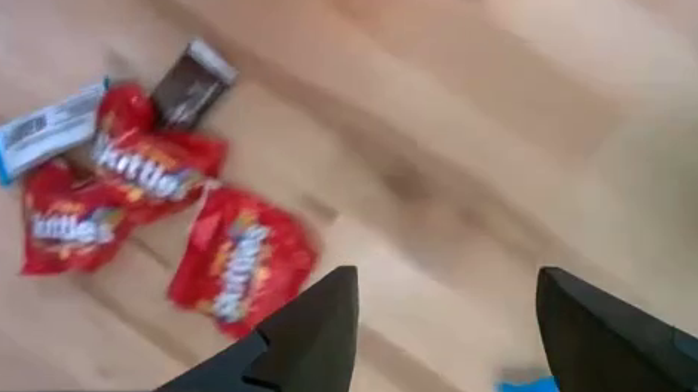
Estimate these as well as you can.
Query: With the least rotation, the arm should get the dark brown PayDay bar off the edge of the image. Should the camera yaw right or left?
Result: right
Query: In a horizontally flipped print of this photo, which half, left or right, should you tell a friend to check for the dark brown PayDay bar?
Result: right
